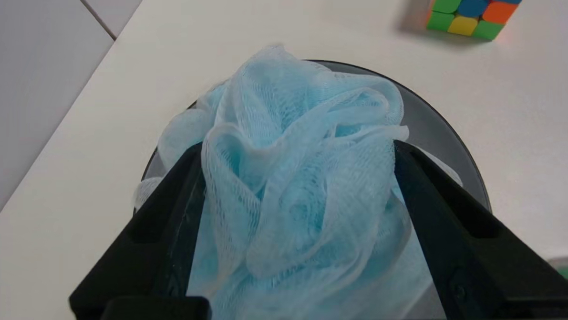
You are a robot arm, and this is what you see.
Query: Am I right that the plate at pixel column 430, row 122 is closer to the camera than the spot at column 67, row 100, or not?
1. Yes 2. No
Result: 1. Yes
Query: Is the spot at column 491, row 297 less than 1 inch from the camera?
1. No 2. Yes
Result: 1. No
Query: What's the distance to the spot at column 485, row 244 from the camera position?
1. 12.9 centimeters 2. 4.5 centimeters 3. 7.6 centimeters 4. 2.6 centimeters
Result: 3. 7.6 centimeters
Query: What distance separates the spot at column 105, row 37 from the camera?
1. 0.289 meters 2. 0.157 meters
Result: 1. 0.289 meters
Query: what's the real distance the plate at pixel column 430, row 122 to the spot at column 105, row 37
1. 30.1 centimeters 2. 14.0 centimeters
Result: 1. 30.1 centimeters
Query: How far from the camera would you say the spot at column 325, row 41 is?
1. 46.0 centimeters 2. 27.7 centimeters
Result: 2. 27.7 centimeters
